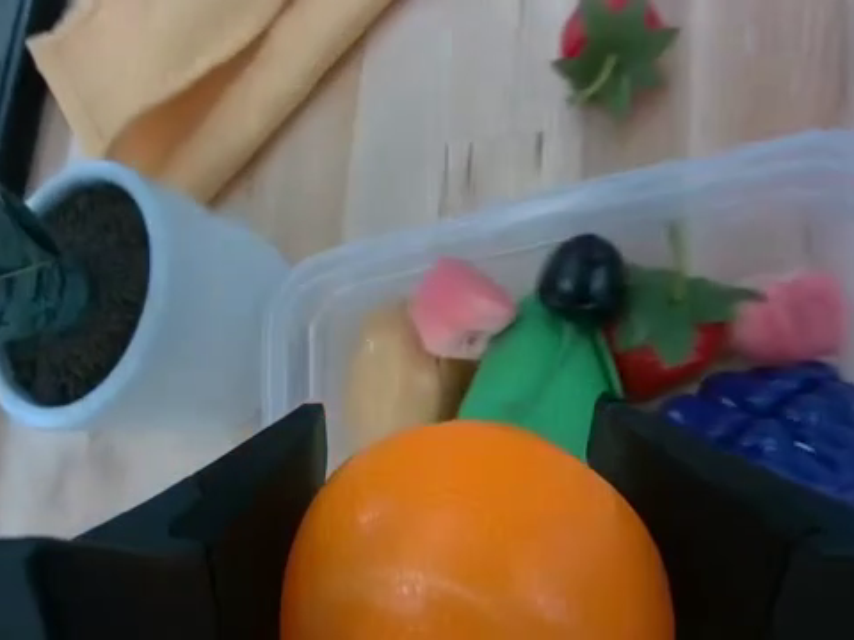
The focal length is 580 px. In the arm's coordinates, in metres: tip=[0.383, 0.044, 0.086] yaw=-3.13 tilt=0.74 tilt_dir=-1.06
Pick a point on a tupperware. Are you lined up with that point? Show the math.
Tupperware: at (360, 283)
Where the gripper would land, going straight down: (547, 455)
Error right in the picture ≈ -0.044 m
Error up in the picture ≈ 0.052 m
Picture right, in the arm's axes = (cos(yaw), sin(yaw)) = (cos(-3.13), sin(-3.13)) = (-1.000, -0.012)
Picture up, in the arm's axes = (-sin(yaw), cos(yaw)) = (0.012, -1.000)
Move = error right × picture right + error up × picture up = -0.044 × (-1.000, -0.012) + 0.052 × (0.012, -1.000) = (0.045, -0.051) m
Target = tip + move = (0.383, 0.044) + (0.045, -0.051) = (0.428, -0.007) m
Length of the move = √(0.045² + (-0.051)²) = 0.068 m
Lined up (within 0.02 m)? 0.068 ≥ 0.02, so no
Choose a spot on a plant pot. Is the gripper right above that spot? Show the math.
Plant pot: at (128, 294)
Where the gripper would land, going straight down: (547, 455)
Error right in the picture ≈ -0.117 m
Error up in the picture ≈ 0.050 m
Picture right, in the arm's axes = (cos(yaw), sin(yaw)) = (cos(-3.13), sin(-3.13)) = (-1.000, -0.012)
Picture up, in the arm's axes = (-sin(yaw), cos(yaw)) = (0.012, -1.000)
Move = error right × picture right + error up × picture up = -0.117 × (-1.000, -0.012) + 0.050 × (0.012, -1.000) = (0.118, -0.049) m
Target = tip + move = (0.383, 0.044) + (0.118, -0.049) = (0.501, -0.005) m
Length of the move = √(0.118² + (-0.049)²) = 0.128 m
Lined up (within 0.02 m)? 0.128 ≥ 0.02, so no
